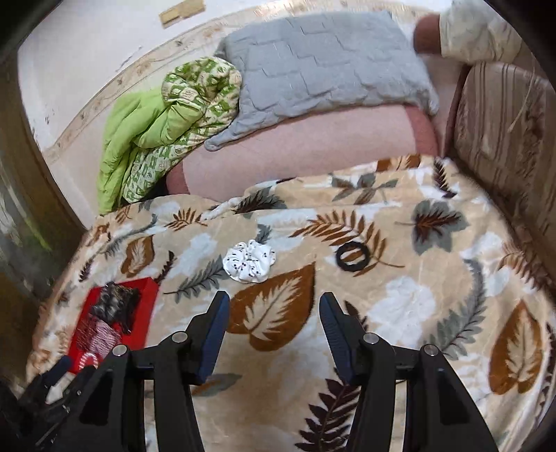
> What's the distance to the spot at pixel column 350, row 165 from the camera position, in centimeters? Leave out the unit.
48.1
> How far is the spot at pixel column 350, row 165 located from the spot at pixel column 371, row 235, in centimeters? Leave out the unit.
22.5
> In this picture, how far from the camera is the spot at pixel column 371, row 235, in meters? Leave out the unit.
0.344
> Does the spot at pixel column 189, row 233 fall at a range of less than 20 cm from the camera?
No.
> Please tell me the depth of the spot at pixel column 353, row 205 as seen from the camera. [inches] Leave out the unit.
16.2
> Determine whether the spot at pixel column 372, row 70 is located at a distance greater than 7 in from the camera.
Yes.
